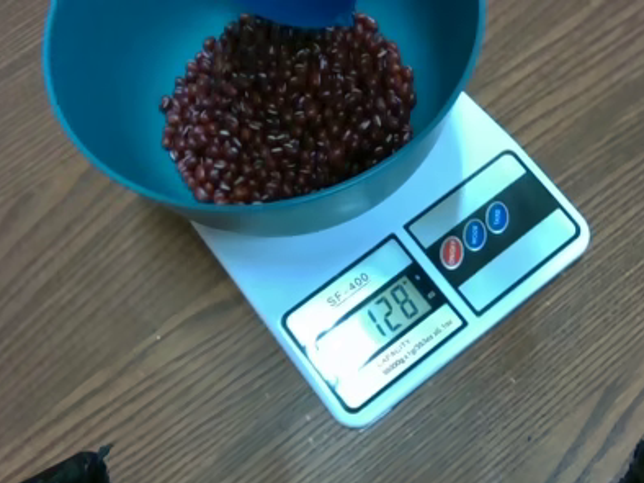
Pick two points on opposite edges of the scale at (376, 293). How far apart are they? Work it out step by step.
Real span ≈ 15.2 cm
Opposite edges: (273, 333), (519, 147)
Span in pixels = √((519 − 273)² + (333 − 147)²) = 308 px
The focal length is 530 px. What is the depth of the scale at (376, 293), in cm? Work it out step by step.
Distance = focal length × real span / span in pixels = 530 × 15.2 / 308 = 26.2 cm
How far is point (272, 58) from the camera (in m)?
0.255
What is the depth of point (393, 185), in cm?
20.9
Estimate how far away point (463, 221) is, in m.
0.256
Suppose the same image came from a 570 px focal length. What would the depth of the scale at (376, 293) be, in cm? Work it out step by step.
Distance = focal length × real span / span in pixels = 570 × 15.2 / 308 = 28.1 cm
